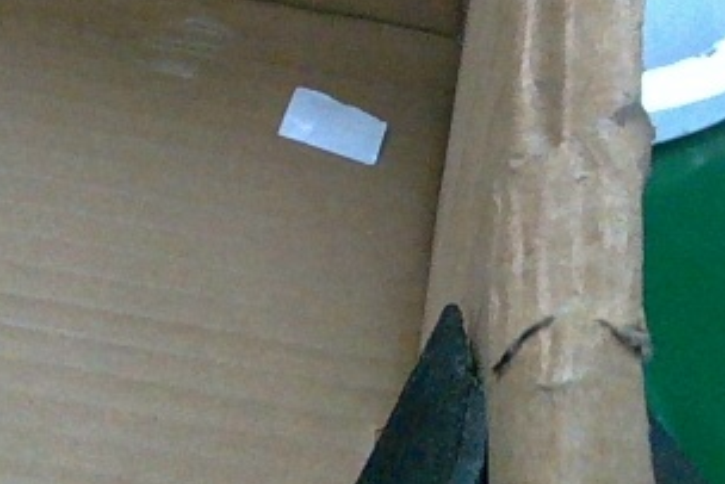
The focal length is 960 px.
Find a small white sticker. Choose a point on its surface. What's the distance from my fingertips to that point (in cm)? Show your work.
Where the fingertips would meet: at (497, 332), depth ≈ 10.1 cm
Small white sticker: at (315, 120), depth ≈ 29.2 cm
Ahead = object depth − fingertip depth = 29.2 − 10.1 = 19.1 cm
Right of the fingertips ≈ -3.8 cm
Down from the fingertips ≈ -2.1 cm
Distance = √(ahead² + right² + down²) = √(19.1² + (-3.8)² + (-2.1)²) = 19.6 cm
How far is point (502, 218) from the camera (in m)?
0.081
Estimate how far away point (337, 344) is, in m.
0.258
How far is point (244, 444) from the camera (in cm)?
24.4
